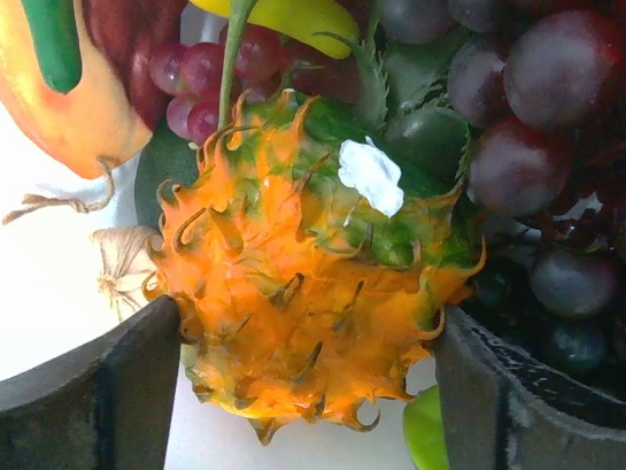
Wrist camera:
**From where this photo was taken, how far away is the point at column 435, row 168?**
The point at column 435, row 168 sits about 11.5 cm away.

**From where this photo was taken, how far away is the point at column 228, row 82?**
The point at column 228, row 82 sits about 13.4 cm away.

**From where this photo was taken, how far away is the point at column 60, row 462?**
The point at column 60, row 462 sits about 6.7 cm away.

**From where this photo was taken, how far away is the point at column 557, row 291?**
The point at column 557, row 291 sits about 11.1 cm away.

